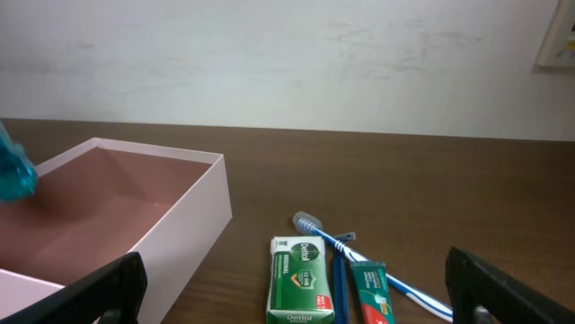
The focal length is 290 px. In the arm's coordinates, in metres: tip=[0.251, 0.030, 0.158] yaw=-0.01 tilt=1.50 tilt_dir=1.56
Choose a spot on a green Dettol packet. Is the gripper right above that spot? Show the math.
Green Dettol packet: pixel (300, 304)
Going straight down, the gripper lands: below the image
Error right in the image ~ 0.010 m
Error up in the image ~ 0.085 m
Image right, in the arm's axes = (cos(yaw), sin(yaw)) = (cos(-0.01), sin(-0.01)) = (1.000, -0.010)
Image up, in the arm's axes = (-sin(yaw), cos(yaw)) = (0.010, 1.000)
Move = error right * image right + error up * image up = 0.010 * (1.000, -0.010) + 0.085 * (0.010, 1.000) = (0.011, 0.085) m
New position = tip + move = (0.251, 0.030) + (0.011, 0.085) = (0.262, 0.115) m
Distance to move = sqrt(0.011**2 + 0.085**2) = 0.086 m
Lined up (within 0.02 m)? 0.086 >= 0.02, so no
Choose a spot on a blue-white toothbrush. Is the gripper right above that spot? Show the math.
Blue-white toothbrush: pixel (308, 225)
Going straight down, the gripper lands: below the image
Error right in the image ~ 0.023 m
Error up in the image ~ 0.190 m
Image right, in the arm's axes = (cos(yaw), sin(yaw)) = (cos(-0.01), sin(-0.01)) = (1.000, -0.010)
Image up, in the arm's axes = (-sin(yaw), cos(yaw)) = (0.010, 1.000)
Move = error right * image right + error up * image up = 0.023 * (1.000, -0.010) + 0.190 * (0.010, 1.000) = (0.025, 0.190) m
New position = tip + move = (0.251, 0.030) + (0.025, 0.190) = (0.276, 0.220) m
Distance to move = sqrt(0.025**2 + 0.190**2) = 0.192 m
Lined up (within 0.02 m)? 0.192 >= 0.02, so no
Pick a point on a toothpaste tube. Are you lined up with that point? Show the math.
Toothpaste tube: pixel (368, 270)
Going straight down, the gripper lands: below the image
Error right in the image ~ 0.078 m
Error up in the image ~ 0.130 m
Image right, in the arm's axes = (cos(yaw), sin(yaw)) = (cos(-0.01), sin(-0.01)) = (1.000, -0.010)
Image up, in the arm's axes = (-sin(yaw), cos(yaw)) = (0.010, 1.000)
Move = error right * image right + error up * image up = 0.078 * (1.000, -0.010) + 0.130 * (0.010, 1.000) = (0.079, 0.129) m
New position = tip + move = (0.251, 0.030) + (0.079, 0.129) = (0.330, 0.159) m
Distance to move = sqrt(0.079**2 + 0.129**2) = 0.151 m
Lined up (within 0.02 m)? 0.151 >= 0.02, so no
